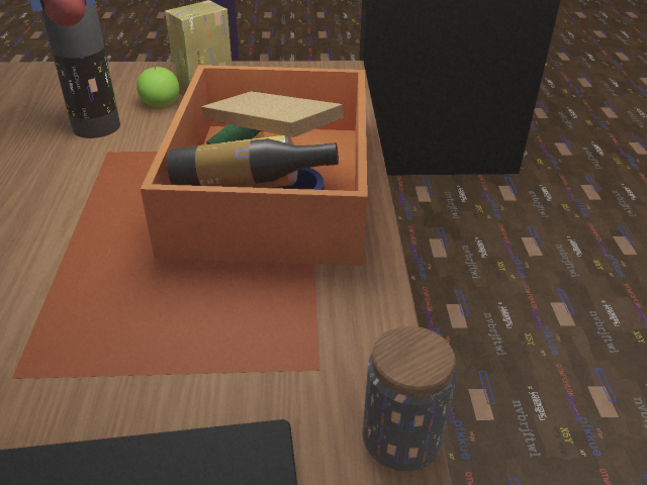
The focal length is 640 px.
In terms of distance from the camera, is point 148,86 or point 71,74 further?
point 148,86

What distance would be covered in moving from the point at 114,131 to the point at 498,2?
1303mm

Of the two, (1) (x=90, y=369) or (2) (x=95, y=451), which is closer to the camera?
(2) (x=95, y=451)

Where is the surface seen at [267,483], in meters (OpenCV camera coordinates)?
(-0.056, 0.240, 0.638)

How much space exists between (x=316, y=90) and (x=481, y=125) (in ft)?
3.936

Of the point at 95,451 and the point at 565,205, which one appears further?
the point at 565,205

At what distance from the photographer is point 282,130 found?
3.080 feet

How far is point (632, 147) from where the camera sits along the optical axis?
8.267 ft

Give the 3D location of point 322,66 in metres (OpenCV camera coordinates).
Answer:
(-0.001, -0.400, 1.454)

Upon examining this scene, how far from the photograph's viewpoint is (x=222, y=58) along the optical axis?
1299 mm

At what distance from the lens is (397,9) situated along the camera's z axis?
77.16 inches

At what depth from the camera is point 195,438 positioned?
0.678 m

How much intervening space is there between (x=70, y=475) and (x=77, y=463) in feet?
0.046

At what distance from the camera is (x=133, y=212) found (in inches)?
39.73

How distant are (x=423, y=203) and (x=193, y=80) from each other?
1.240 metres

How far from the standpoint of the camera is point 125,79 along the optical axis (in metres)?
1.388

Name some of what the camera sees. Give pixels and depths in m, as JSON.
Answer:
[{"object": "jar", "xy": [407, 397], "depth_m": 0.590}, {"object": "bottle", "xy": [245, 162], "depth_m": 0.863}, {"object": "box", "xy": [197, 39], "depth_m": 1.241}]

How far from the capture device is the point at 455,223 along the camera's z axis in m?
2.115
